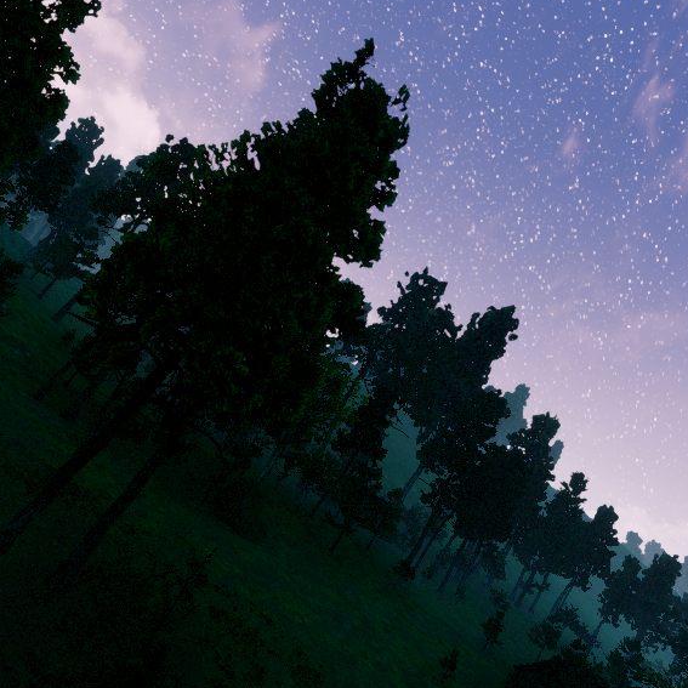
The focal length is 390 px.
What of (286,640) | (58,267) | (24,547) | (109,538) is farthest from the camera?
(58,267)

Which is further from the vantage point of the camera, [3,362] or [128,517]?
[3,362]

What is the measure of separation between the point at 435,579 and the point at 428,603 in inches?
607

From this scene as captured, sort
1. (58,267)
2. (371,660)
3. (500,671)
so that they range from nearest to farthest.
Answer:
1. (371,660)
2. (500,671)
3. (58,267)

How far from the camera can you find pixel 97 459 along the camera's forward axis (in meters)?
39.3

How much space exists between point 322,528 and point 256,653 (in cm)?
3566

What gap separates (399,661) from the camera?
137ft

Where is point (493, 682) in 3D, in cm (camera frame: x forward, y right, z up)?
(5195, 1940, -4421)

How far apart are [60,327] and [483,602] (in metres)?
98.9

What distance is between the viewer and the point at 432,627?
2241 inches

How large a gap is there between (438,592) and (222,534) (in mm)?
51623

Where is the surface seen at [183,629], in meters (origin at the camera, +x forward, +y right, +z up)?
(24.92, -10.41, -18.42)

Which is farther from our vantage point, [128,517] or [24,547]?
[128,517]

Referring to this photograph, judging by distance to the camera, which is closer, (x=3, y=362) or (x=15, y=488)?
(x=15, y=488)

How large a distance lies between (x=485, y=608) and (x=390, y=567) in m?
28.7

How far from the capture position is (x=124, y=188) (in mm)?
68604

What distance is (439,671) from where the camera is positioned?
45663mm

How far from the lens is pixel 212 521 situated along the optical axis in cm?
4448

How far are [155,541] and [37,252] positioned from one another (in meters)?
73.8

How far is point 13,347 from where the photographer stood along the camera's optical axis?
4522cm

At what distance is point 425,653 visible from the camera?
47803 millimetres

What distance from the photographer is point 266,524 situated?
50.1m

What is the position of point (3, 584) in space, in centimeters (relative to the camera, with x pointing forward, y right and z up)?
(1938, -1752, -1231)
